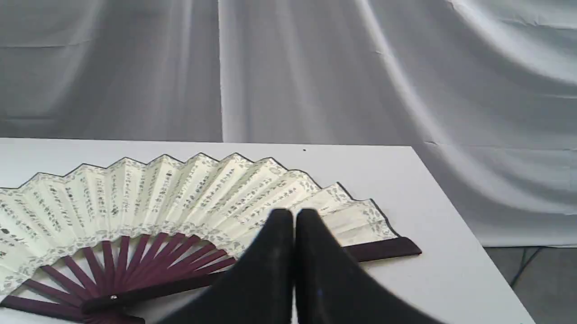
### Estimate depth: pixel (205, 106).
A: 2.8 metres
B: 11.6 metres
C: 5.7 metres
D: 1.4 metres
D

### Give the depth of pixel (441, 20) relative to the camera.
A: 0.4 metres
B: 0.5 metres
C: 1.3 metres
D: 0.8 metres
C

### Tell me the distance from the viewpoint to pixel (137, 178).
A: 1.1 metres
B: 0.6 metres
B

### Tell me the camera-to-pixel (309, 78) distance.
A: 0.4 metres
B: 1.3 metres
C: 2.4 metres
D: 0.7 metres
B

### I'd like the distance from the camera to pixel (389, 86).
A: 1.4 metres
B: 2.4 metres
A

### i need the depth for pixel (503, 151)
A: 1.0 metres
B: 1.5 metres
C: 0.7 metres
B

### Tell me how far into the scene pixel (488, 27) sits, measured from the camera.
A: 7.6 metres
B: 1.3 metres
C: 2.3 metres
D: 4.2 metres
B

